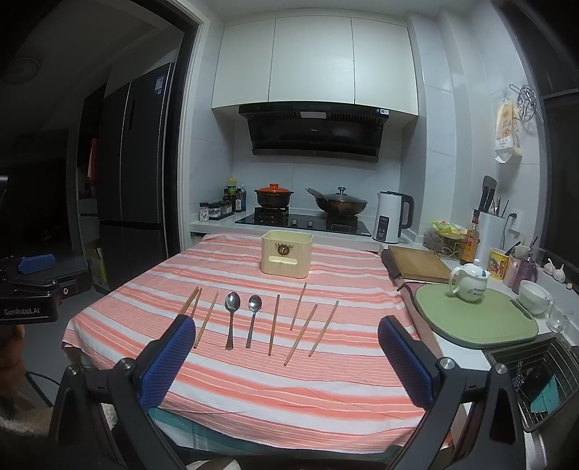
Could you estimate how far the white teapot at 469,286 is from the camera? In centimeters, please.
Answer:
Estimated at 42.1 cm.
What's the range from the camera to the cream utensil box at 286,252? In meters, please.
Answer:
The cream utensil box at 286,252 sits about 0.722 m away.
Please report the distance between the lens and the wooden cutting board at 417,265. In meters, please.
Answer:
I'd say 0.674 m.
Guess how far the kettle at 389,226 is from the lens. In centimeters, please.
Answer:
97.1 cm, roughly.
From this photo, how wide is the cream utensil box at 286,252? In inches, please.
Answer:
Somewhere near 6.5 in.
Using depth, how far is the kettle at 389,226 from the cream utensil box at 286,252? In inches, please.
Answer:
About 22.1 in.
